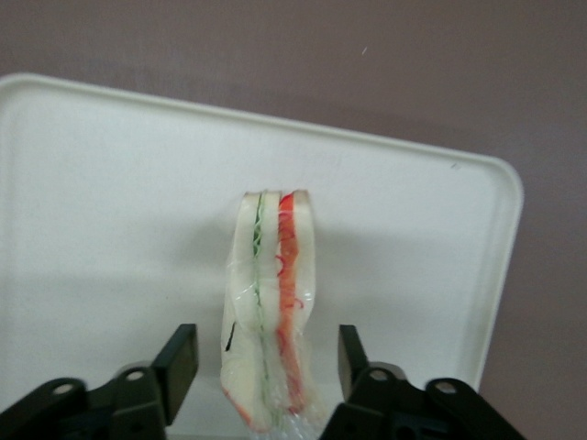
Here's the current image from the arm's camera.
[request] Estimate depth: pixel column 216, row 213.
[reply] About 253 millimetres
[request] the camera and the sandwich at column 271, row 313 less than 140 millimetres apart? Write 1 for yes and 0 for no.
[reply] 0
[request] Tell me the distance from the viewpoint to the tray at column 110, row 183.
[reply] About 240 millimetres
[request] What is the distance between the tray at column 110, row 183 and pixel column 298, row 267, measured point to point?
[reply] About 140 millimetres
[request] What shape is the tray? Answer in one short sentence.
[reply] The tray looks rectangular with rounded corners.
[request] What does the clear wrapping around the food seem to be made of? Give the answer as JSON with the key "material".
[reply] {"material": "plastic"}
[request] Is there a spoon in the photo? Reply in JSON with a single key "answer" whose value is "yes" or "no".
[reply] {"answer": "no"}
